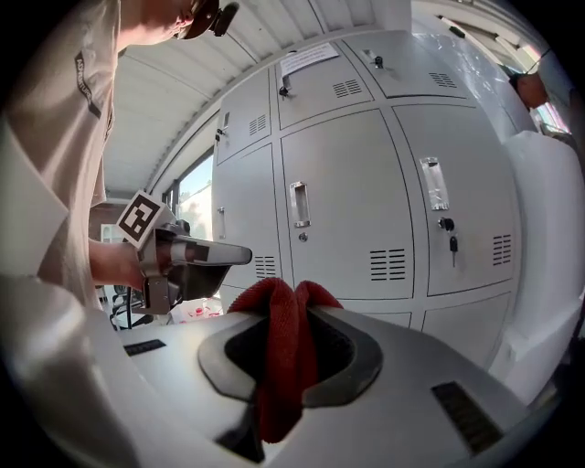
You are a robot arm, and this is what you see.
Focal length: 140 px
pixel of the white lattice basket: white lattice basket not found
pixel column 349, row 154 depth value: 26cm
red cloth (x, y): column 279, row 338
